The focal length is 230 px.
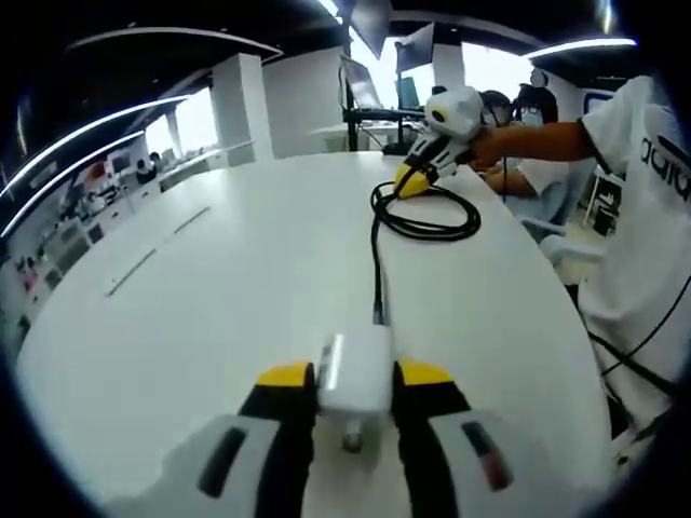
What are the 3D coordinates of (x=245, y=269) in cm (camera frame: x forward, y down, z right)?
(22.4, 1.2, -11.1)

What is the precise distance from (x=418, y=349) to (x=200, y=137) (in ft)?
18.641

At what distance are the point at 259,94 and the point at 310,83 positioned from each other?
1.061 metres

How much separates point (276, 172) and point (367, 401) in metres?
0.624

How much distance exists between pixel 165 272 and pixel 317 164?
48.2cm

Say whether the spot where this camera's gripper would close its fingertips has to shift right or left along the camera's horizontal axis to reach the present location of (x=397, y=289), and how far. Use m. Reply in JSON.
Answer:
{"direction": "right", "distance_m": 0.042}

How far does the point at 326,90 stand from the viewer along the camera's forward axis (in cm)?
368.6

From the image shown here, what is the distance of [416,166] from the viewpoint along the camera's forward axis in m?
0.313

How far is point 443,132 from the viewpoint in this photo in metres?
0.285

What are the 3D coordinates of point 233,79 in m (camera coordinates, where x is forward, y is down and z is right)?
(2.855, -3.358, -2.184)

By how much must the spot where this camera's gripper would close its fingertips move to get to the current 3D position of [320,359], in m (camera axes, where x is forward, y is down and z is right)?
(0.012, 0.015, -0.017)

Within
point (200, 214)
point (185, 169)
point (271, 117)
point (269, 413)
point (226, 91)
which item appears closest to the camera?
point (269, 413)

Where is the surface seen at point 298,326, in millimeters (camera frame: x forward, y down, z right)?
(160, 50, -38)

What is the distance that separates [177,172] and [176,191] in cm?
224.5

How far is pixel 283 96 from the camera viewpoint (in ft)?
12.538

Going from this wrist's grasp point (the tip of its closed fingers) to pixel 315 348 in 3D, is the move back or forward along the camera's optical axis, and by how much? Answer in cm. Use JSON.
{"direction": "forward", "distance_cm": 1.9}

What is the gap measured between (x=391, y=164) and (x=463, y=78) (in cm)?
487.1

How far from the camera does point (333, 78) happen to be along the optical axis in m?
3.517

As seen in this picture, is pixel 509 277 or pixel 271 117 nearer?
pixel 509 277

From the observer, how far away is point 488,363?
0.116 m

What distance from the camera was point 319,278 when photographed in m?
0.202

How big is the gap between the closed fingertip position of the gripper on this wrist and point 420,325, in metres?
0.059

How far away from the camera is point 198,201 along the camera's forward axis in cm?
48.6

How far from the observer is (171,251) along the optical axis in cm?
27.8

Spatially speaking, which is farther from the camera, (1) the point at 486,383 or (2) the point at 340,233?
(2) the point at 340,233

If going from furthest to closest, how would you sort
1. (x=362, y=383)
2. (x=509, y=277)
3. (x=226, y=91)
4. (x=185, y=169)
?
1. (x=226, y=91)
2. (x=185, y=169)
3. (x=509, y=277)
4. (x=362, y=383)

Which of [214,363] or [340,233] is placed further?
[340,233]
